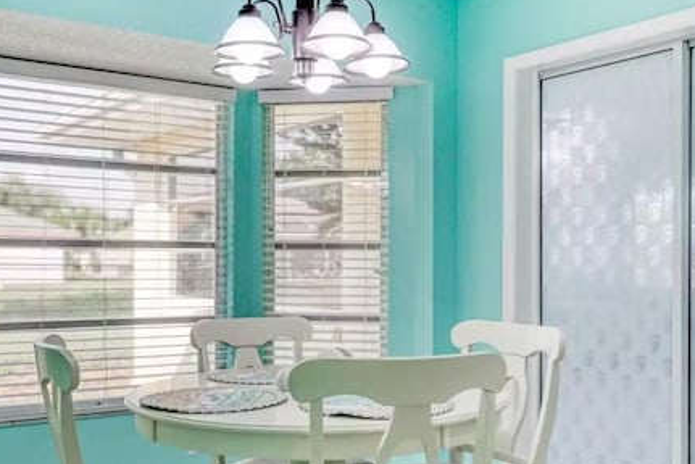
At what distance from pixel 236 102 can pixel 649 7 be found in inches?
77.7

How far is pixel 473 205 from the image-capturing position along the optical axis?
4093 mm

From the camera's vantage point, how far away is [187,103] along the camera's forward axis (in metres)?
4.05

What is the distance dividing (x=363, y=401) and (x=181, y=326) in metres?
1.91

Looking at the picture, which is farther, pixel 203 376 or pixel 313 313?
pixel 313 313

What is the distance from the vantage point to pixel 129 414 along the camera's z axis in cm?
375

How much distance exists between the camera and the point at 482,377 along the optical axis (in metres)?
1.79

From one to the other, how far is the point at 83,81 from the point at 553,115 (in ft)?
7.22

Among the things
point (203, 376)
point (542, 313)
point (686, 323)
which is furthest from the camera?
point (542, 313)

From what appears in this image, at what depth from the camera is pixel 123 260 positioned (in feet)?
12.6

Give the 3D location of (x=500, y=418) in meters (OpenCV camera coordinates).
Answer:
(0.45, 0.54, 2.34)

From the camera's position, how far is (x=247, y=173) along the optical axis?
4.17m

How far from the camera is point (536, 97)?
3.95 meters

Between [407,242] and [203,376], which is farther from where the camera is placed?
[407,242]

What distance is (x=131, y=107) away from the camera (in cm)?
387

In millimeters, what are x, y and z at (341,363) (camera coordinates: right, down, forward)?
(-14, 278, 1693)

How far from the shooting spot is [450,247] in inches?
164

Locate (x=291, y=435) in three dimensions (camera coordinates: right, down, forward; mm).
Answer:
(-136, 492, 1922)

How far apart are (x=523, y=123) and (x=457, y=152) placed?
391 mm

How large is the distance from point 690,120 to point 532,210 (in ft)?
2.77

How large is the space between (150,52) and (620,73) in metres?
2.04

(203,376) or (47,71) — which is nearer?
(203,376)

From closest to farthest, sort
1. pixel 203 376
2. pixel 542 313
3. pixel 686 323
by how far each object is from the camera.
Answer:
pixel 203 376 < pixel 686 323 < pixel 542 313
